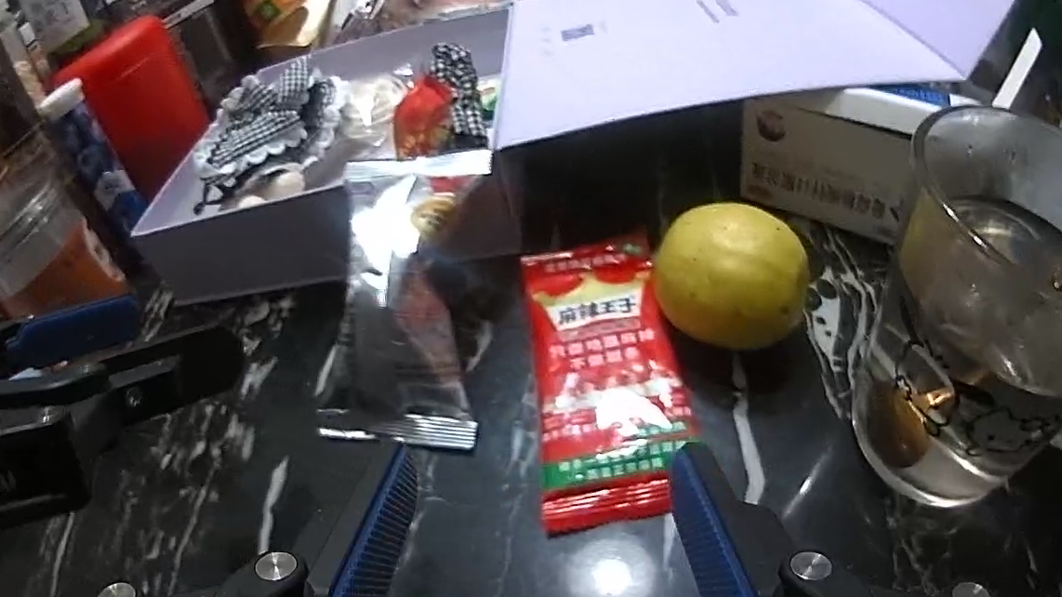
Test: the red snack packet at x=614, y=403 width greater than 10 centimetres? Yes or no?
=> no
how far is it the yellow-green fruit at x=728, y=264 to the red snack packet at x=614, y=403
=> 6.3 centimetres
